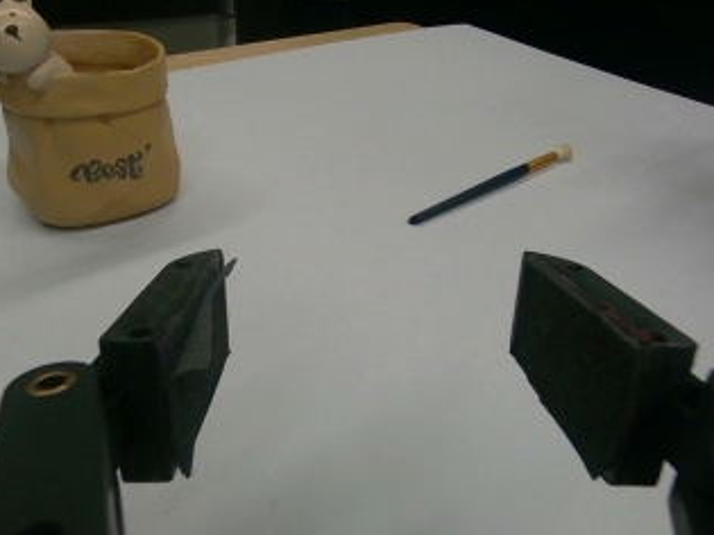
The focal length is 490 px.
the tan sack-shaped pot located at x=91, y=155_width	7.2 centimetres
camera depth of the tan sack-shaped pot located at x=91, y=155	22.8 centimetres
